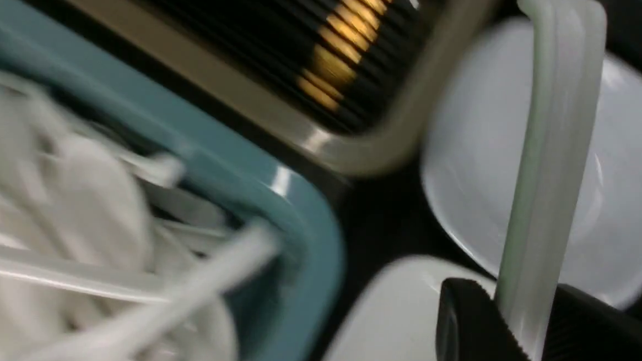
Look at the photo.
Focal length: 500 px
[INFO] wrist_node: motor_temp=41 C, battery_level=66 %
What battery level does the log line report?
66 %
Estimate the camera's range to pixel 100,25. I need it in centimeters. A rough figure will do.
21 cm
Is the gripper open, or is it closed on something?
closed on something
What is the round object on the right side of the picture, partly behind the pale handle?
a white plate or dish
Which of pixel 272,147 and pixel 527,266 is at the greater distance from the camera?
Pixel 272,147
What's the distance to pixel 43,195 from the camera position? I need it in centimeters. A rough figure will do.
23 cm
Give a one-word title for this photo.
Utensils
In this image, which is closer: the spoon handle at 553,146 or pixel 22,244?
The spoon handle at 553,146
